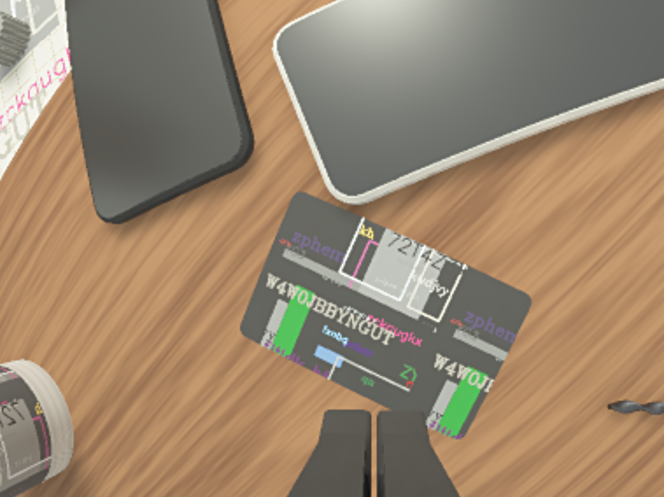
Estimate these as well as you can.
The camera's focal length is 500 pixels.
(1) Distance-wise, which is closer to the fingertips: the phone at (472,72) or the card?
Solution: The card.
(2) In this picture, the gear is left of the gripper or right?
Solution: Left.
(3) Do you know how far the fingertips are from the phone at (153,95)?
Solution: Approx. 0.148 m.
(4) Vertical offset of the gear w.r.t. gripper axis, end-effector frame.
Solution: 0.125 m up.
